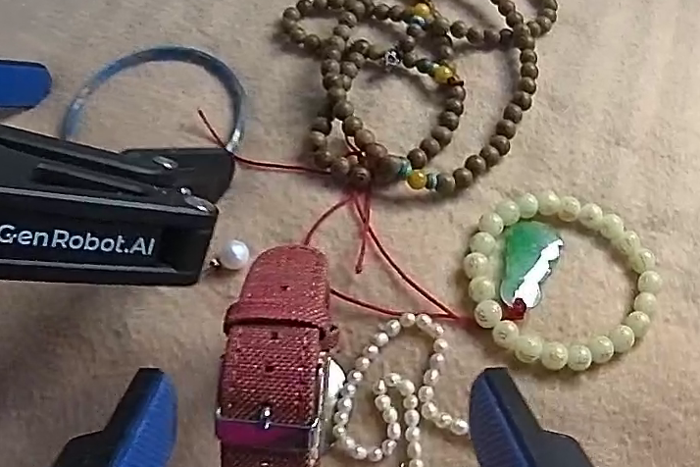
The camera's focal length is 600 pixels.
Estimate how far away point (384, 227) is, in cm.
18.5
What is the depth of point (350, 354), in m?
0.167
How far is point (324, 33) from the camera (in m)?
0.227
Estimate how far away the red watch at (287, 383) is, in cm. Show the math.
Physical size ≈ 2.1 cm
Opposite edges: (217, 376), (326, 388)
Size in the image = √((326 − 217)² + (388 − 376)²) = 110 px
Distance from the camera = focal length × physical size ÷ size in the image = 600 × 2.1 ÷ 110 = 11.5 cm
